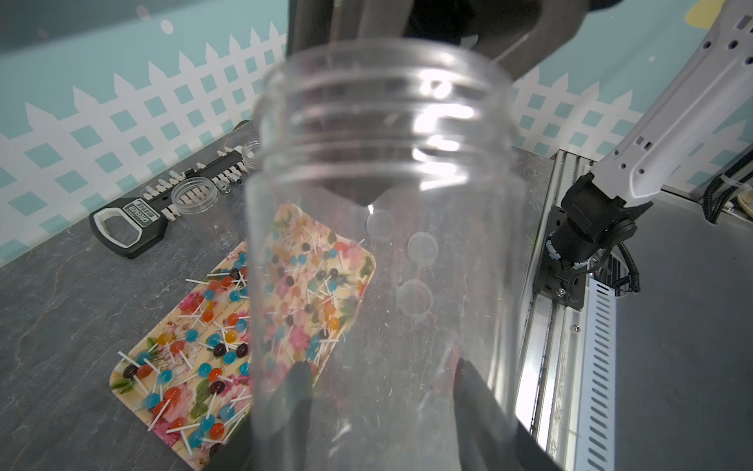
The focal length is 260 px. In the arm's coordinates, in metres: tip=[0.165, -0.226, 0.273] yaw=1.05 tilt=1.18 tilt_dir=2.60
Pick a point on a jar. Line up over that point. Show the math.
Jar: pixel (383, 244)
Going straight down, the gripper lands at: (380, 377)
Offset right in the picture ≈ -0.002 m
Offset up in the picture ≈ 0.010 m
Picture right, in the arm's axes = (cos(yaw), sin(yaw)) = (cos(1.05), sin(1.05)) = (0.498, 0.867)
Picture up, in the arm's axes = (-sin(yaw), cos(yaw)) = (-0.867, 0.498)
Move = offset right × picture right + offset up × picture up = -0.002 × (0.498, 0.867) + 0.010 × (-0.867, 0.498) = (-0.010, 0.003) m
Target = tip + move = (0.165, -0.226) + (-0.010, 0.003) = (0.155, -0.223) m
Length of the move = √((-0.010)² + 0.003²) = 0.010 m
Lined up before moving (within 0.02 m)? 0.010 < 0.02, so yes
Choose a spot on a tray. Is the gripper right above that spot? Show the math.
Tray: pixel (120, 381)
Going straight down, the gripper lands at: (380, 377)
Offset right in the picture ≈ -0.290 m
Offset up in the picture ≈ 0.051 m
Picture right, in the arm's axes = (cos(yaw), sin(yaw)) = (cos(1.05), sin(1.05)) = (0.498, 0.867)
Picture up, in the arm's axes = (-sin(yaw), cos(yaw)) = (-0.867, 0.498)
Move = offset right × picture right + offset up × picture up = -0.290 × (0.498, 0.867) + 0.051 × (-0.867, 0.498) = (-0.189, -0.226) m
Target = tip + move = (0.165, -0.226) + (-0.189, -0.226) = (-0.024, -0.452) m
Length of the move = √((-0.189)² + (-0.226)²) = 0.295 m
Lined up (within 0.02 m)? 0.295 ≥ 0.02, so no
